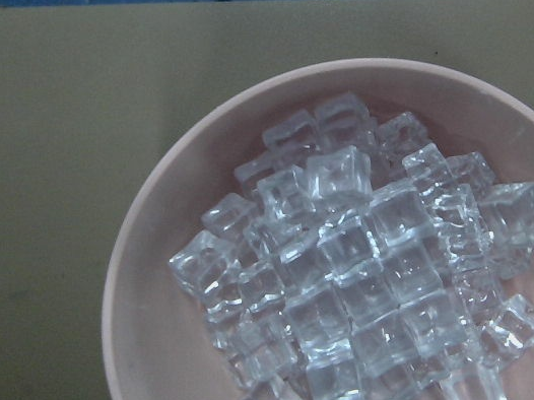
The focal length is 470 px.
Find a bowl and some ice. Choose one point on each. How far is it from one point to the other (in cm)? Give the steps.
Bowl: at (162, 360), depth ≈ 20.4 cm
Ice: at (519, 216), depth ≈ 20.8 cm
Difference across the image ≈ 16.8 cm
Depth difference = 20.8 - 20.4 = 0.4 cm
Total distance = √(difference across the image² + depth difference²) = √(16.8² + 0.4²) = 16.8 cm
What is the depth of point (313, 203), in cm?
20.8
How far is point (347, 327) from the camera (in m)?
0.22
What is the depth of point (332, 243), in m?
0.21
